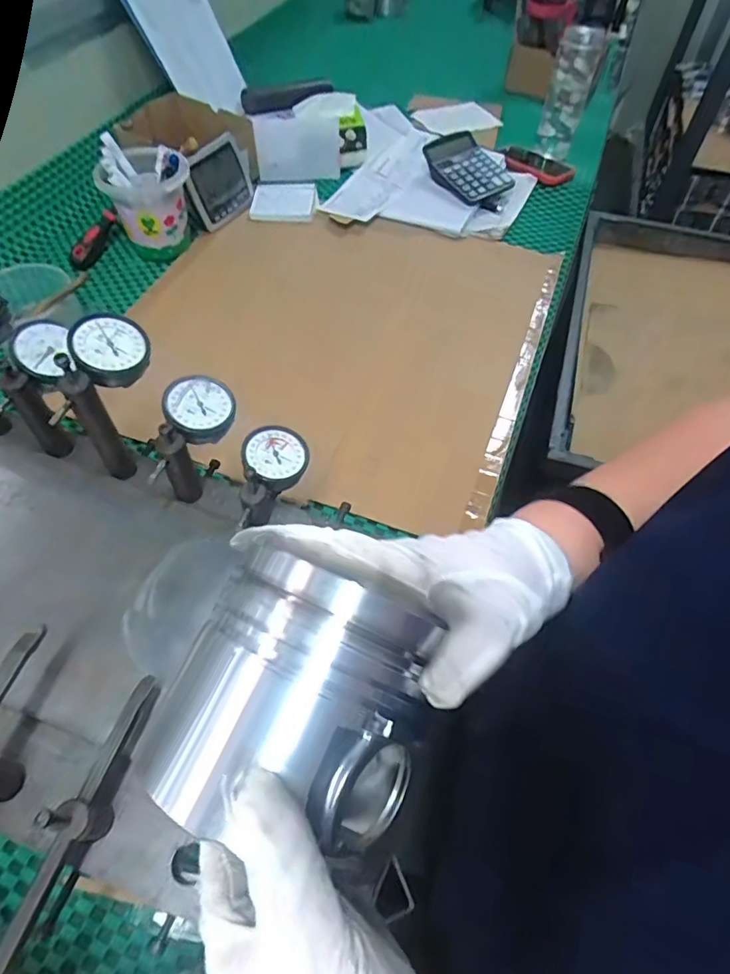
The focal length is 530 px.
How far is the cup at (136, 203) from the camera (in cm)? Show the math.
Edges: (157, 146), (157, 260)
Physical span: about 18.2 cm
Span in the image = 260 - 146 = 114 px
Distance from the camera = focal length * physical span / span in the image = 530 * 18.2 / 114 = 84.6 cm
